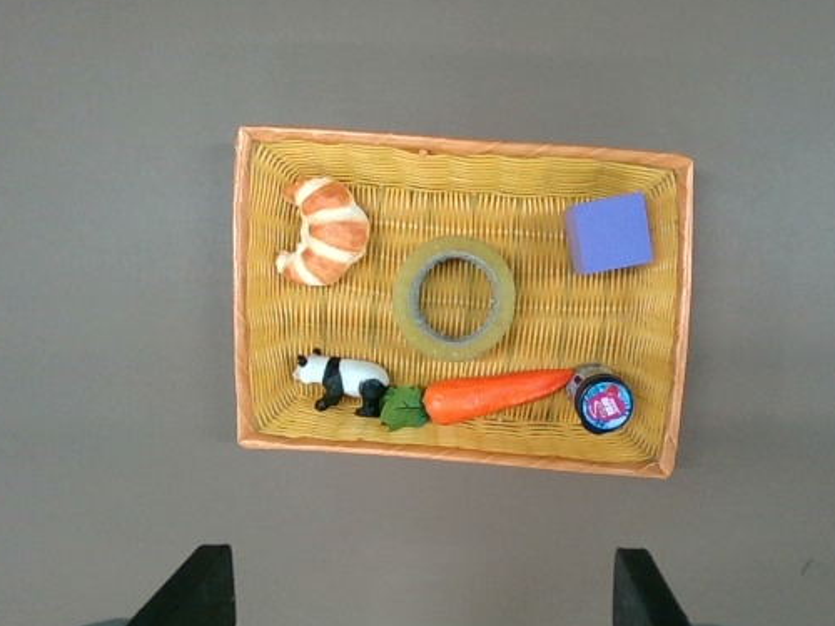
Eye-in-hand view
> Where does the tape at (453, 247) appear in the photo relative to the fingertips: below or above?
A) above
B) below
A) above
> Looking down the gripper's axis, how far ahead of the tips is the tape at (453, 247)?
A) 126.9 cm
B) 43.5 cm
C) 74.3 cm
B) 43.5 cm
